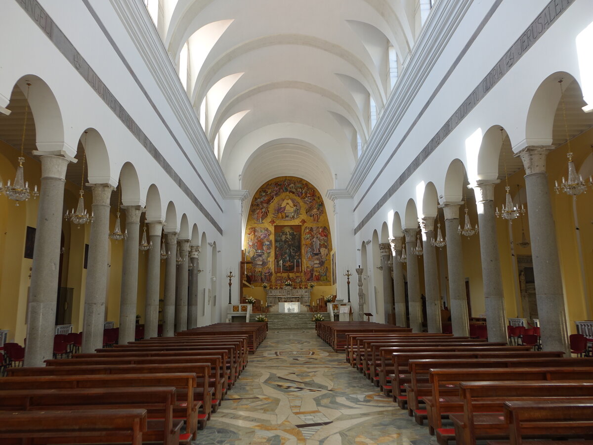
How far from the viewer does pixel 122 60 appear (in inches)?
403

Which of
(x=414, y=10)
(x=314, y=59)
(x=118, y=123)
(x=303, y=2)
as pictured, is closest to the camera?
(x=118, y=123)

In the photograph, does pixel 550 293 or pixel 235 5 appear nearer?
pixel 550 293

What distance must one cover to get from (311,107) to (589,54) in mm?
20320

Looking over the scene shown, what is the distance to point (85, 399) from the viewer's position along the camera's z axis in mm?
4543

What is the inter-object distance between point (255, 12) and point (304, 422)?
15.1 meters

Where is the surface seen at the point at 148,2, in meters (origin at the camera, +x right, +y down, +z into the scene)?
(-3.87, -5.78, 12.20)

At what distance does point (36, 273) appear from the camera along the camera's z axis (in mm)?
7203

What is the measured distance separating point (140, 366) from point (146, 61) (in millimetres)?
8710

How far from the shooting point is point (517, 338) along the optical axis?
52.0 feet

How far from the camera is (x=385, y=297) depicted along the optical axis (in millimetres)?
19781

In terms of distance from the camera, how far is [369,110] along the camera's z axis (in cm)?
2162

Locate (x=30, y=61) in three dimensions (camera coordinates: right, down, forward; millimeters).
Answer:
(-3722, -2261, 6516)

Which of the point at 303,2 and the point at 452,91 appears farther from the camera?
the point at 303,2

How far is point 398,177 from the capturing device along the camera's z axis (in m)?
16.5

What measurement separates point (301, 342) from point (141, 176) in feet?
28.8

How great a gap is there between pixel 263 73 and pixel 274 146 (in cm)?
837

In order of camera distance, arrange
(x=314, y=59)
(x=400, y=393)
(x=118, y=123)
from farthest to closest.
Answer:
(x=314, y=59)
(x=118, y=123)
(x=400, y=393)

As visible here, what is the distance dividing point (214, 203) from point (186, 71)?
8623 millimetres

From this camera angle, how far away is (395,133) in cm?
1689

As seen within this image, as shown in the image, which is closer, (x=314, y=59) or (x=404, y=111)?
(x=404, y=111)

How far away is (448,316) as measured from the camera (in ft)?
69.9

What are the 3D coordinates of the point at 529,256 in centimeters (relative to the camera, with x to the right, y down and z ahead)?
(950, 138, 1900)
